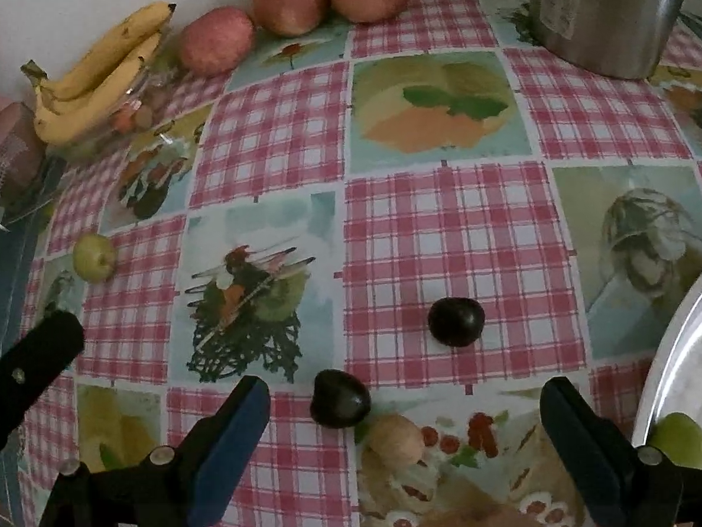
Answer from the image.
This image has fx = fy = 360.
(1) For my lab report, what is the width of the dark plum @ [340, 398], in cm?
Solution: I'd estimate 2.7 cm.
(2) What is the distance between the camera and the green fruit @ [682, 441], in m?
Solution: It's about 0.116 m away.
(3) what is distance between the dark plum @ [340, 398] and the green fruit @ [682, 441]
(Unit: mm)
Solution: About 161 mm apart.
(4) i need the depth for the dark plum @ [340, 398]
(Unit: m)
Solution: Approximately 0.154 m.
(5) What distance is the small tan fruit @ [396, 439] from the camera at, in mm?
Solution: Maybe 146 mm.
